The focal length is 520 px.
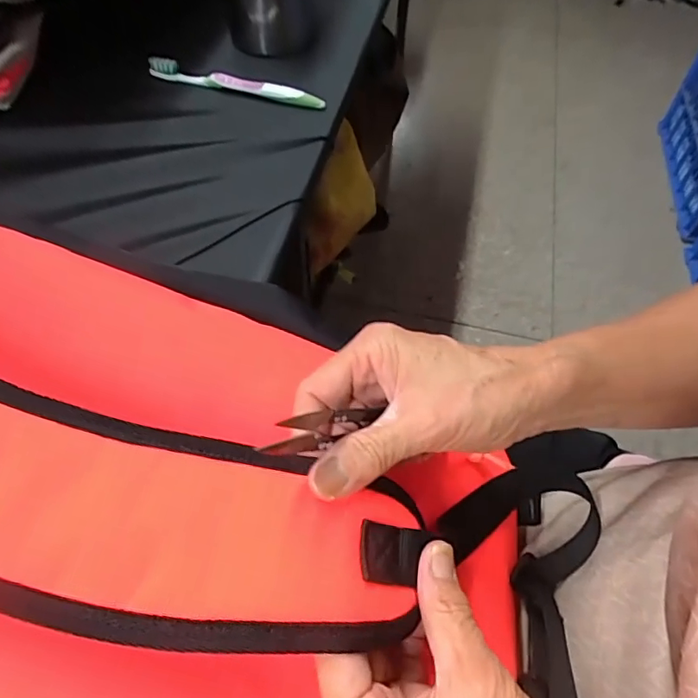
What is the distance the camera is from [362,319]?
1.26 metres

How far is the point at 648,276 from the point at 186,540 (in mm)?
1594

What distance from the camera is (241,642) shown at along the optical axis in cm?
19.3

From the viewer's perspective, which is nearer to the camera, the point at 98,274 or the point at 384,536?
the point at 384,536

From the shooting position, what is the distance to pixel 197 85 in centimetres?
53.6

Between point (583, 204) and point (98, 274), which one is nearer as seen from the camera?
point (98, 274)

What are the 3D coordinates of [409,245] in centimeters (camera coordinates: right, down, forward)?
(16.4, -28.2, 141.0)

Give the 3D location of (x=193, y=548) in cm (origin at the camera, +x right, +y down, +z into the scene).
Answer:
(-6.3, 8.0, 20.7)

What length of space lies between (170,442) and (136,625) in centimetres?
7.1

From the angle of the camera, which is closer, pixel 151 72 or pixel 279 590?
pixel 279 590

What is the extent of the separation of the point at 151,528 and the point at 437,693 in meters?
0.13

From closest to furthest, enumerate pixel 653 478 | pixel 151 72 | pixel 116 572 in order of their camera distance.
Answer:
pixel 116 572, pixel 653 478, pixel 151 72

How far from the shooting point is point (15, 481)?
0.22 m

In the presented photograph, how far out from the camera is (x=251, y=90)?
0.52m

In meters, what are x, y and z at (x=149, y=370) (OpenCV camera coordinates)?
(-0.113, 0.012, 0.294)

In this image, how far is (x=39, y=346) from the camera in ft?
0.99

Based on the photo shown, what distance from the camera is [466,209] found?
1.52 m

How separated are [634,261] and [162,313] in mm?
1532

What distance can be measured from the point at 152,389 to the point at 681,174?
1777 mm

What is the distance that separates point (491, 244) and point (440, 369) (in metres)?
1.32

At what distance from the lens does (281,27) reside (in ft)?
1.85

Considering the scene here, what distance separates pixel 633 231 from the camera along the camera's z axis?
60.98 inches

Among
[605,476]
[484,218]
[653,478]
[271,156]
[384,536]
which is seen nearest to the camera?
[384,536]
